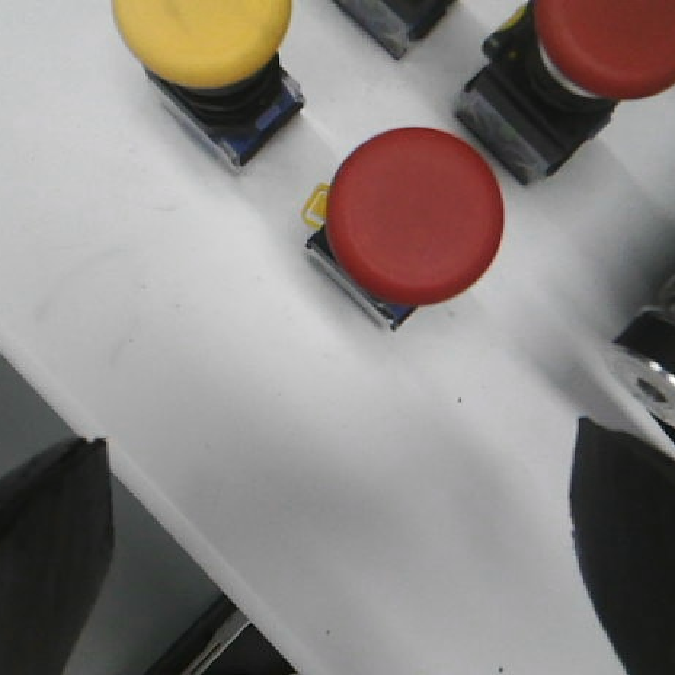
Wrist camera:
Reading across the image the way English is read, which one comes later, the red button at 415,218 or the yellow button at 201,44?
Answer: the red button
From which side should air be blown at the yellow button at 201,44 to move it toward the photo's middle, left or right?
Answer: left
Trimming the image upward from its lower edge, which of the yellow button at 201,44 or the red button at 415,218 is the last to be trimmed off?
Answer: the yellow button
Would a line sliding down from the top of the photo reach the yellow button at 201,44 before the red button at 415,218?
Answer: yes
